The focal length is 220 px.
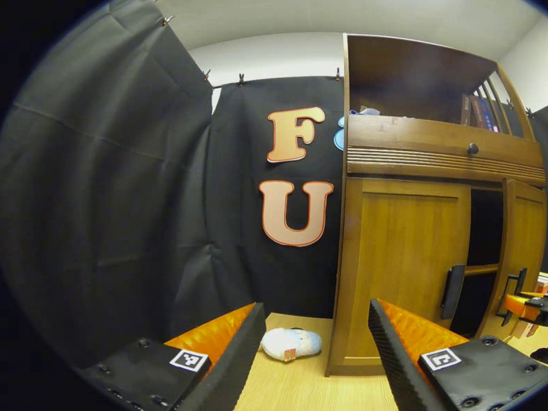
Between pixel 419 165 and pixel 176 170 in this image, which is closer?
pixel 419 165

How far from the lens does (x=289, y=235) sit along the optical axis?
986 mm

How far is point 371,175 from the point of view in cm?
40.0

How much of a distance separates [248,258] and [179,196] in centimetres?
47.0

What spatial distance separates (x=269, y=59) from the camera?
1.16 meters

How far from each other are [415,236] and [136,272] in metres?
0.85

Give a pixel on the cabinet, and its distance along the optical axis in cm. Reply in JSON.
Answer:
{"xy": [427, 153], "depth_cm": 36.2}

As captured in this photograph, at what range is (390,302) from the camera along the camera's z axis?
37.0cm

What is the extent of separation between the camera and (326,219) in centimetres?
93.1

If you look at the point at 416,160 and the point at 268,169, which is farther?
the point at 268,169

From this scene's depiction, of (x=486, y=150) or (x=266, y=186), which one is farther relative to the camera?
(x=266, y=186)

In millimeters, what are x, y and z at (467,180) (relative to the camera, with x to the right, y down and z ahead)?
(399, -62, 328)

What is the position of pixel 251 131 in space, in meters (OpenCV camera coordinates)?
(-0.127, -0.433, 1.087)

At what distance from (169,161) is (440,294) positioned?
1.04 metres

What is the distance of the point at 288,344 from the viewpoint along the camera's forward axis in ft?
1.74

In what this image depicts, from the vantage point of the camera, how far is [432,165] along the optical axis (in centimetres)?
35.5

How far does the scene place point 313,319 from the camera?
871mm

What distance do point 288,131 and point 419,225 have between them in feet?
2.72
